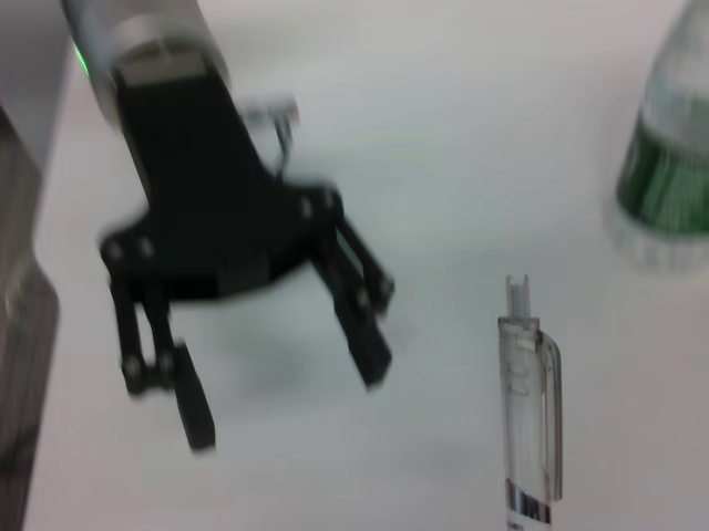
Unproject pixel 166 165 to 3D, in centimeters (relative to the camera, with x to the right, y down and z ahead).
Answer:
(-7.2, -3.8, 24.8)

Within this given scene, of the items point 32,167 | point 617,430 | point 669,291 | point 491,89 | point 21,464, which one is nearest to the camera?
point 617,430

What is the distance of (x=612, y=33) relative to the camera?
505mm

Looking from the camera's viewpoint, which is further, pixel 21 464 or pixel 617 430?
pixel 21 464

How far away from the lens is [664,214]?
33.2cm

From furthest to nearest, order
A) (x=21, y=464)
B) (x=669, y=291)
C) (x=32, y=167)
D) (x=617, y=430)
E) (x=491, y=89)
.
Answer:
(x=32, y=167)
(x=21, y=464)
(x=491, y=89)
(x=669, y=291)
(x=617, y=430)

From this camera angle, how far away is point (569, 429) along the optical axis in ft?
1.04

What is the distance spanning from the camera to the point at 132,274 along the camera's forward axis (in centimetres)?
22.2

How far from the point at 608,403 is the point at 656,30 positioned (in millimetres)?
318

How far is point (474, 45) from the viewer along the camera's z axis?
508 millimetres

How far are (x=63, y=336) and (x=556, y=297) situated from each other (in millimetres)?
270

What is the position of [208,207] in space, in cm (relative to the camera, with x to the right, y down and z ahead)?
(-5.4, -2.1, 23.8)

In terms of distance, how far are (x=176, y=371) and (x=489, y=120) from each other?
0.31 m

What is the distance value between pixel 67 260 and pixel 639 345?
0.33 metres

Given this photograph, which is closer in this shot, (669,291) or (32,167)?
(669,291)

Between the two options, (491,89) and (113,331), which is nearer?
(113,331)

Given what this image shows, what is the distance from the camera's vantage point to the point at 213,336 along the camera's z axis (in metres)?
0.36

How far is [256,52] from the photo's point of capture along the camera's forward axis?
522 millimetres

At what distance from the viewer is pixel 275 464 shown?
317mm

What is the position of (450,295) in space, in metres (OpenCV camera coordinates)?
(0.049, 0.016, 0.370)

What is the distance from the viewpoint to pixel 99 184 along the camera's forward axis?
444mm

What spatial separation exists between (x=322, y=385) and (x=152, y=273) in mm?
141

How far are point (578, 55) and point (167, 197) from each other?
363 mm
